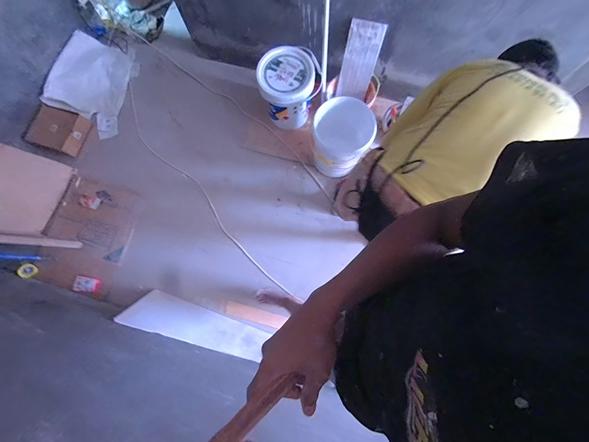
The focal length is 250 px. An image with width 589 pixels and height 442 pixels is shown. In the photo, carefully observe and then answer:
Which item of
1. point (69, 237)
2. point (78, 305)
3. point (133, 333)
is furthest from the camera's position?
point (69, 237)

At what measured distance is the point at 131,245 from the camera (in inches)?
58.69

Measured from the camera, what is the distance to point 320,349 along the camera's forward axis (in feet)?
1.117

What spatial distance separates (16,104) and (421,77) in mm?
2296

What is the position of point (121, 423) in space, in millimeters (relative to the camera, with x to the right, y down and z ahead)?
(-411, 479, 597)

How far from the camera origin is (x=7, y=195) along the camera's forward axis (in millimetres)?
1287

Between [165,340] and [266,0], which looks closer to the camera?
[165,340]

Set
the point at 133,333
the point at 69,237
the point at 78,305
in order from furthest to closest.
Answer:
the point at 69,237 → the point at 78,305 → the point at 133,333

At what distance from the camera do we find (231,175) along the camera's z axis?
5.216ft

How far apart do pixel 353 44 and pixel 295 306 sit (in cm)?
139.2

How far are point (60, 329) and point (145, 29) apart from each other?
207.3 centimetres

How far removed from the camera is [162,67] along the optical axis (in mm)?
1785

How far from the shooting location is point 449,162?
0.547 m

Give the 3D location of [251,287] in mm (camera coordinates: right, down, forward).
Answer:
(-243, 374, 1413)

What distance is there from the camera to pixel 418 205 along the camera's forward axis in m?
0.574

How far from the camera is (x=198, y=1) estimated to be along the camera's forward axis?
4.727ft

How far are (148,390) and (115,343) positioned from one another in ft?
1.109

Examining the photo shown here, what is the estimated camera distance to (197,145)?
1.656 meters

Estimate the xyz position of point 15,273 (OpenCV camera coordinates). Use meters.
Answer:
(-1.505, 0.283, 1.360)

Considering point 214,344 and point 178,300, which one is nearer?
point 214,344

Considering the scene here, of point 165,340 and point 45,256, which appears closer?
point 165,340

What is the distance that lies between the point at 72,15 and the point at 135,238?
1.516 metres

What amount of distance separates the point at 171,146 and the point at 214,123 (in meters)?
0.316
